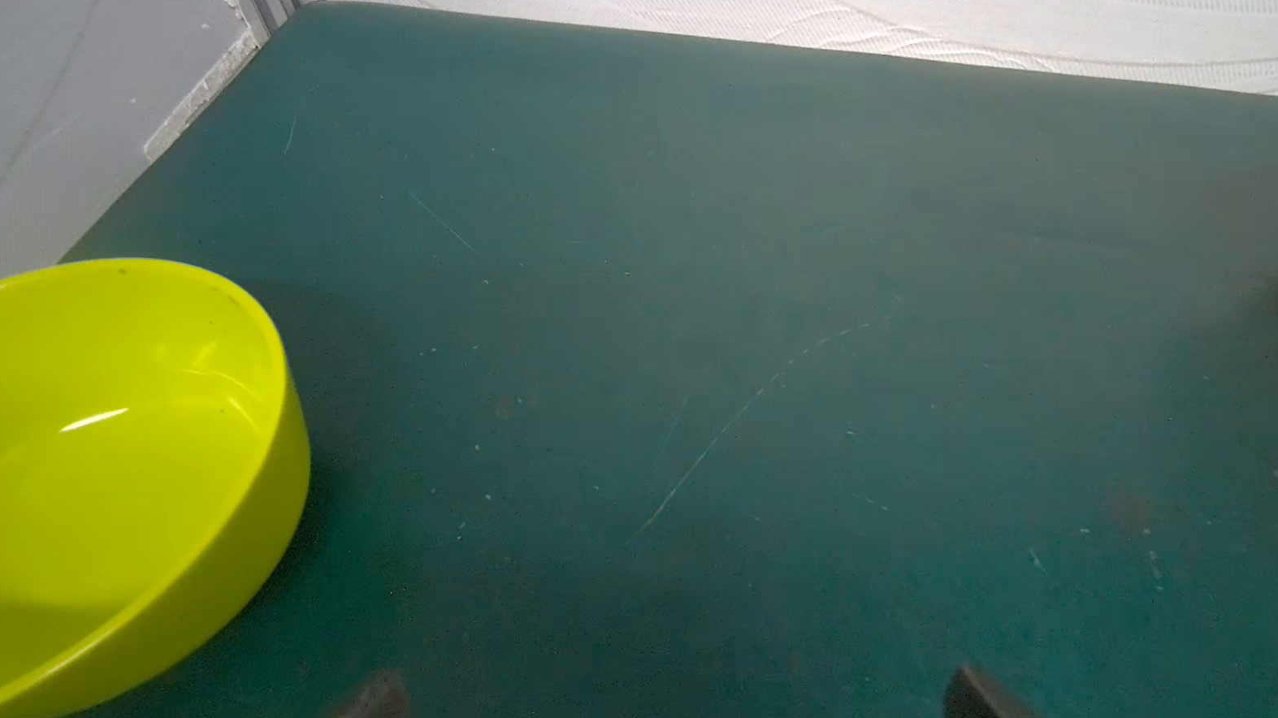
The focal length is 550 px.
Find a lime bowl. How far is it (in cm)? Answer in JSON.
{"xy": [106, 443], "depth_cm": 17.6}
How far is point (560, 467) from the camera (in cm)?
18.3
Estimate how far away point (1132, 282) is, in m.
0.249
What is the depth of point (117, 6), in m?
0.289
